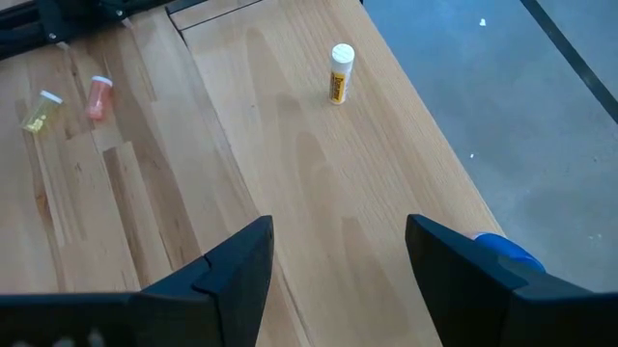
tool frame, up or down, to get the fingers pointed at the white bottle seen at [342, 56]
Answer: up
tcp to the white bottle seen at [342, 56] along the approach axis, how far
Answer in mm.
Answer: 170 millimeters
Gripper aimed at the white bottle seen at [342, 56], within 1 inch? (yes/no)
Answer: no
